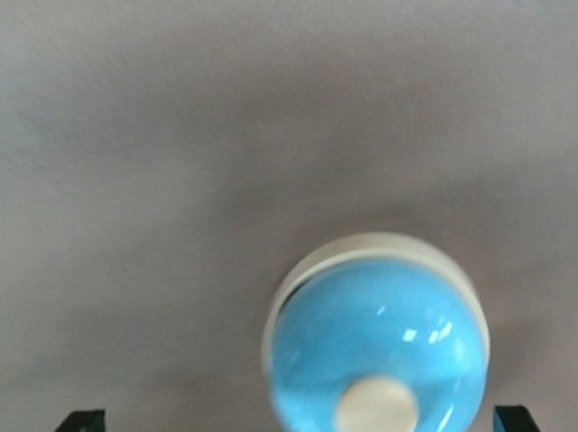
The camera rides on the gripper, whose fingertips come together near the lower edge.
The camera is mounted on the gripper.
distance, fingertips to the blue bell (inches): 1.1
